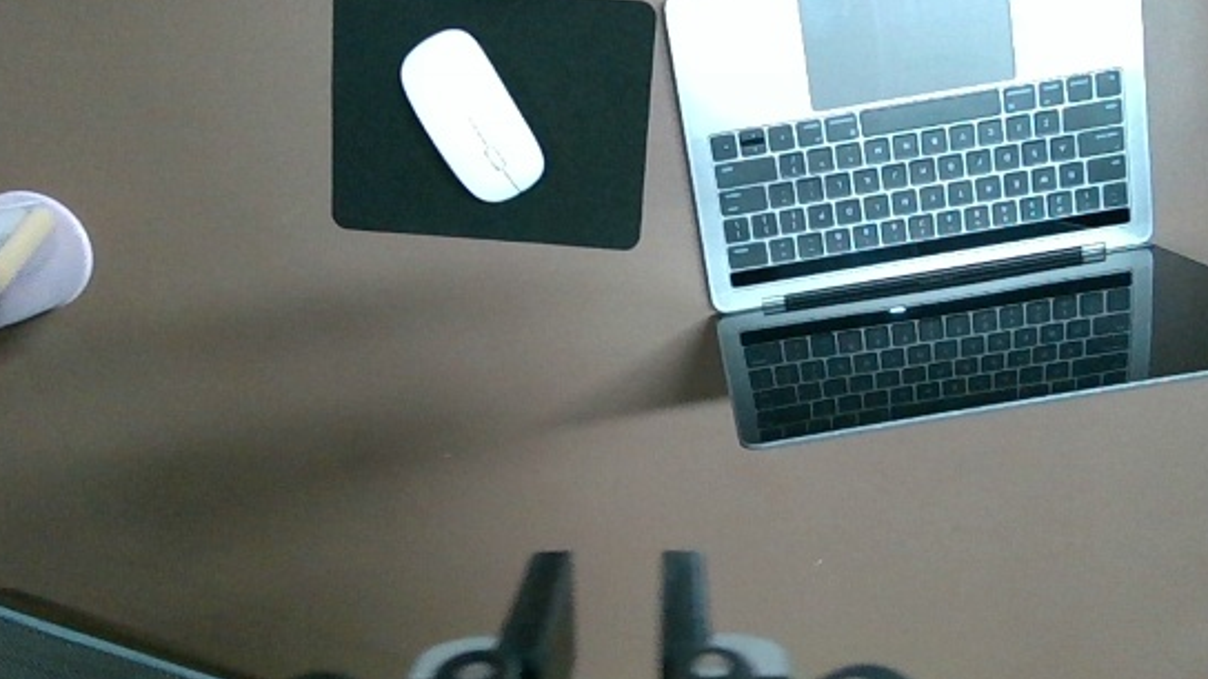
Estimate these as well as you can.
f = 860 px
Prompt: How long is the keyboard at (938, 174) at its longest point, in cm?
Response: I make the keyboard at (938, 174) about 27.2 centimeters.

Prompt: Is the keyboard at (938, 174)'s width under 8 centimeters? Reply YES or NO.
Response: NO

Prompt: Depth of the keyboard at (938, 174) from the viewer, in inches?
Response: That's 22.3 inches.

